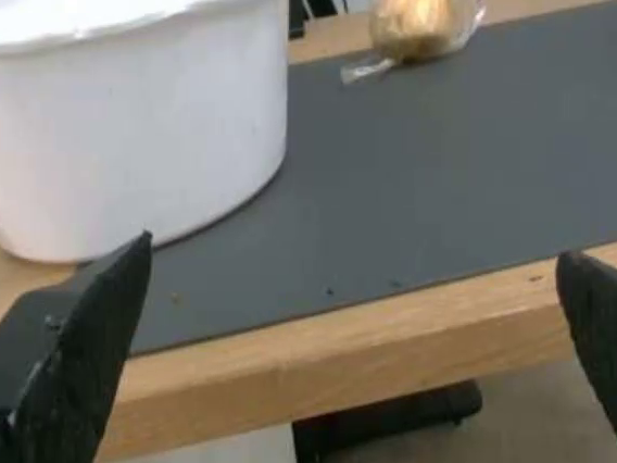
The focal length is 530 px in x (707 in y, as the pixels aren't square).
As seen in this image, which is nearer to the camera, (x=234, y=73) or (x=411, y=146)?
(x=234, y=73)

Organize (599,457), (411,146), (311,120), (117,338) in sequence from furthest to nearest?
(599,457)
(311,120)
(411,146)
(117,338)

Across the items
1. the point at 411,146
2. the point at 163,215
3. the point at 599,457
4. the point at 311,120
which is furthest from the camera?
the point at 599,457

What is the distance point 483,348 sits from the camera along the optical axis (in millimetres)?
212

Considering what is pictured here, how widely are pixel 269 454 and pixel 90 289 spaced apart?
1.06 meters

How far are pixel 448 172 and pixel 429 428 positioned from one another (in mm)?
1043

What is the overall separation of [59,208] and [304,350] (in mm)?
140

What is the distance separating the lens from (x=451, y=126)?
14.15 inches

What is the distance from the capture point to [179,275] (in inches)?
10.14

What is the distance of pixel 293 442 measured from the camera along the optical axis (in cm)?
109.7

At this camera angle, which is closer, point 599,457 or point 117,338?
point 117,338

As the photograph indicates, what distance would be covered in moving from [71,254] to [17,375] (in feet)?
0.69

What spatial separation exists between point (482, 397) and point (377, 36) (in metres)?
0.96

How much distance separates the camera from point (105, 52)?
0.23 m

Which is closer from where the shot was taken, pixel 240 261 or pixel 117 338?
pixel 117 338

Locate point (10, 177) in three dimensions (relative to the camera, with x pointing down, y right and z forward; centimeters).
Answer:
(-2.0, -14.6, 25.8)

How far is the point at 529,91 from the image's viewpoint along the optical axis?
1.281ft

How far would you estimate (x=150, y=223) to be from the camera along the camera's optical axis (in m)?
0.27

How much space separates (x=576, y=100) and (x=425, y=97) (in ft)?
0.35

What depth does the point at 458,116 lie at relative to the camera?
372mm

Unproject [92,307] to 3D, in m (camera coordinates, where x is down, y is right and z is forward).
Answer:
(0.011, -0.040, 0.098)

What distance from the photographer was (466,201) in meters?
0.28

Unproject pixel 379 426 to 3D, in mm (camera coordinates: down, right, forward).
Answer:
(353, 172, 1254)
